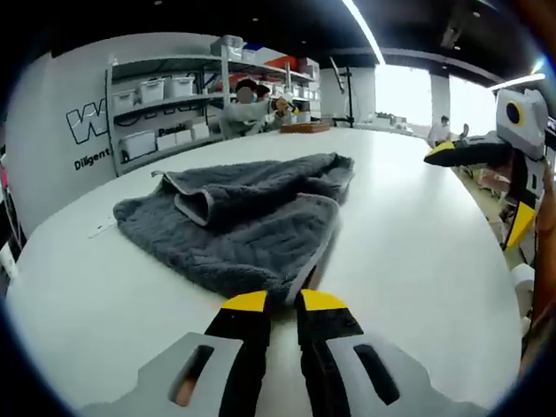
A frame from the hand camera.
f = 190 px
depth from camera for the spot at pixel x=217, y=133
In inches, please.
102 in
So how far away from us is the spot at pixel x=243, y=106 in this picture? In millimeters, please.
1359 mm
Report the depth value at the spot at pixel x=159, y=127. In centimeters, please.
204 cm
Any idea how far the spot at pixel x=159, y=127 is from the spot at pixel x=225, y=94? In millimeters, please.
1009 mm
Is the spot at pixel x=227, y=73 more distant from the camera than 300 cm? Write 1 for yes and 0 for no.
0
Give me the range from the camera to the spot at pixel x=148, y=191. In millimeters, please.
376 mm
